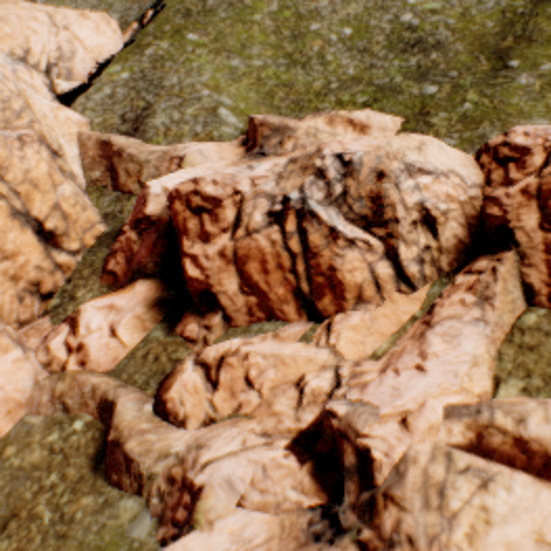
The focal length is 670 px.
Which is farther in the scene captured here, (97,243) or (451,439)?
(97,243)

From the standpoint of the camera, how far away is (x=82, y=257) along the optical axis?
150 ft

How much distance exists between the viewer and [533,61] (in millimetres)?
46918

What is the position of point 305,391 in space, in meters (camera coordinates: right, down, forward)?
(1.47, 4.86, 30.29)

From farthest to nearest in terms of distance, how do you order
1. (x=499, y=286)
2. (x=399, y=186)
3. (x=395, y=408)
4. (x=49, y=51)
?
(x=49, y=51), (x=399, y=186), (x=499, y=286), (x=395, y=408)

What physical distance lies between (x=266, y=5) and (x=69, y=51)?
19.1 m

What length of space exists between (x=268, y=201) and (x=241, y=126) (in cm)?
1820

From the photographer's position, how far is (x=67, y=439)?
111 ft

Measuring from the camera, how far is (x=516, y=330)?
29.7m

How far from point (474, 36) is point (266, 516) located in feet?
140

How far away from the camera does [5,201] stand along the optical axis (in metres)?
40.0

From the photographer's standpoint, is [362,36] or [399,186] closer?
[399,186]

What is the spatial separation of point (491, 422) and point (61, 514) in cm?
1816

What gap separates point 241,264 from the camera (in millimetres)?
35741

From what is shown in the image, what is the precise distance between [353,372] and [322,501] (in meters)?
6.39

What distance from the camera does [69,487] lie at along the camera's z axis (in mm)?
31446

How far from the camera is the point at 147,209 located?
138ft

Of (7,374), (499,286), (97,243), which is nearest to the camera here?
(499,286)

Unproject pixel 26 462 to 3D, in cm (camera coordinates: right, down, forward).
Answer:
(-1127, 826, 3370)

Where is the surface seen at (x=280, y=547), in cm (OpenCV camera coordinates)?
(33, 895, 2414)

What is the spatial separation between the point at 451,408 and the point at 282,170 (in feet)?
57.2

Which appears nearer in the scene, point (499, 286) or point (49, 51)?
point (499, 286)

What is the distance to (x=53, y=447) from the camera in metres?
33.9
